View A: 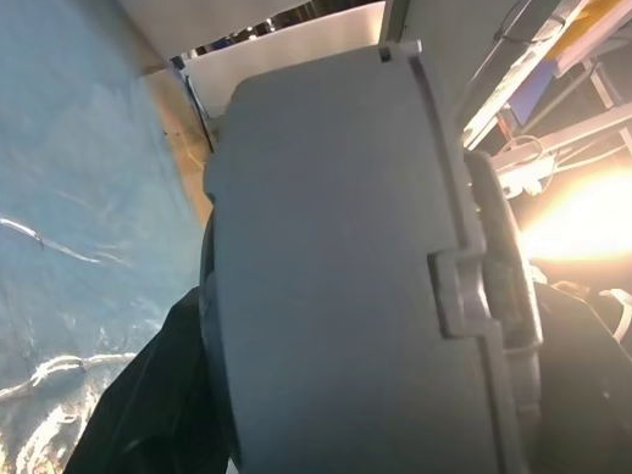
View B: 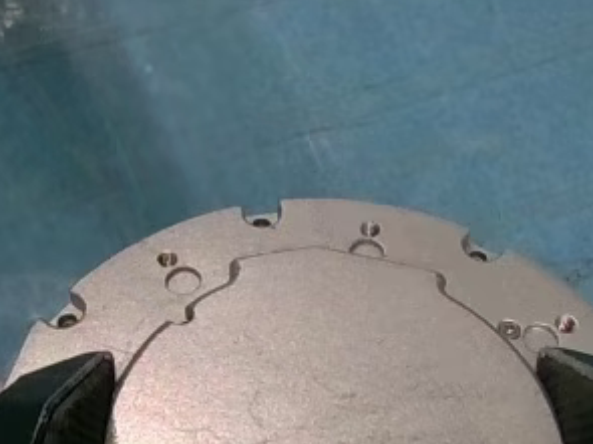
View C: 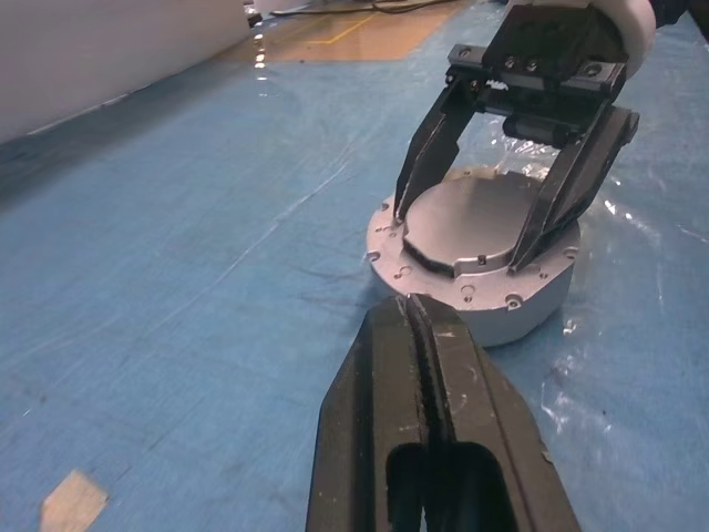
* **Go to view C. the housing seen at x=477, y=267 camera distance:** 18 centimeters
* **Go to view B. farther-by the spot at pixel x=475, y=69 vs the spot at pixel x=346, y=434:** 10 centimeters
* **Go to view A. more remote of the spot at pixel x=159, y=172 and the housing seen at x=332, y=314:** the spot at pixel x=159, y=172
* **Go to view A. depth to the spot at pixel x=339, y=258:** 6 centimeters
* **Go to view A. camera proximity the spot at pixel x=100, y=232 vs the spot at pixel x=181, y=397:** the spot at pixel x=181, y=397
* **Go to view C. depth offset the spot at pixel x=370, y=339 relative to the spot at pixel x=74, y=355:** -14 centimeters
